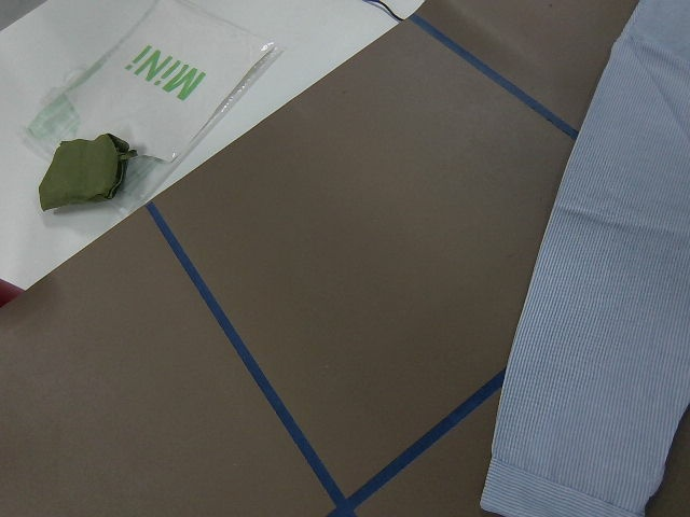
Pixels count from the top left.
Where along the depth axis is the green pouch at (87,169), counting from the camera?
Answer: Along the camera's viewing axis, the green pouch at (87,169) is 718 millimeters out.
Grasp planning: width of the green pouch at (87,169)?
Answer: The green pouch at (87,169) measures 126 millimeters across.
